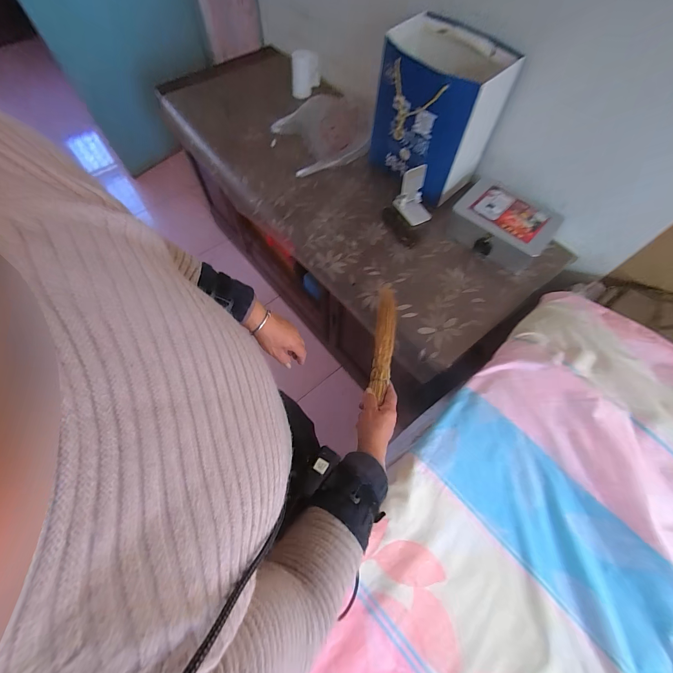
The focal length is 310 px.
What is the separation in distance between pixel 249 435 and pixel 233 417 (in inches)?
0.76

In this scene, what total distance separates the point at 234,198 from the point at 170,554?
1.027 m

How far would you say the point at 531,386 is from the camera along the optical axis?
2.040 ft

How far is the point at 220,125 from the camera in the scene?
1.166 metres

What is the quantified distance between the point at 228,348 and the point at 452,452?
1.660 ft

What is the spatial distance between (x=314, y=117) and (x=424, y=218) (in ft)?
1.736

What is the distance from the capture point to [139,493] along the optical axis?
0.512 feet

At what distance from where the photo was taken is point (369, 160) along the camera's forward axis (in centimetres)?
97.8

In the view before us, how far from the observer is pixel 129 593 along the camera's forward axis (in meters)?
0.139

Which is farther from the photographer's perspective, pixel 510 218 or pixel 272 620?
pixel 510 218

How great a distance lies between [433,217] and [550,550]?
804 mm

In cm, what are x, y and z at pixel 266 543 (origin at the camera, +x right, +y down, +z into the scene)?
(-5.4, 16.1, 24.0)

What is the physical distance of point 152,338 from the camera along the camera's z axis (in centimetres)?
19.5

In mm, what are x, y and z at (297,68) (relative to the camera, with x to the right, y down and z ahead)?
(-146, -1018, 1166)

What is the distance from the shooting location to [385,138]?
2.940 ft

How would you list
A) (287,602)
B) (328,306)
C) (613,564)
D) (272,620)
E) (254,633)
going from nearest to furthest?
(254,633)
(272,620)
(287,602)
(613,564)
(328,306)

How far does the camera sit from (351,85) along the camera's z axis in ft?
3.627

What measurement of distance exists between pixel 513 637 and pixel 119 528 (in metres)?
0.621

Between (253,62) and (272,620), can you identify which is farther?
(253,62)

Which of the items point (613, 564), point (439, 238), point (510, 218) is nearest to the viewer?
point (613, 564)

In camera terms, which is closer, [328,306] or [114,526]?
[114,526]

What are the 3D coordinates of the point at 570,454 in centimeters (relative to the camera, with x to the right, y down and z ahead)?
(43.1, 21.8, 56.7)

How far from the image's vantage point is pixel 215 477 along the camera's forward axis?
0.195m
